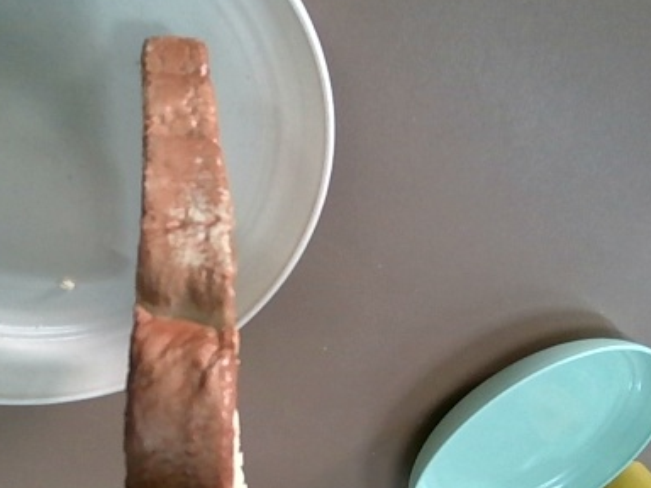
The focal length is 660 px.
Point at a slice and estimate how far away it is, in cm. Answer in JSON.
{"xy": [182, 454], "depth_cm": 10.1}
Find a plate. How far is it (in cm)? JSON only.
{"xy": [545, 434], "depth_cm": 46.5}
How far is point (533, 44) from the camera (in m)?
0.270
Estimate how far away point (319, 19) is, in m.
0.235
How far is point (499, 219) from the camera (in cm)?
32.5
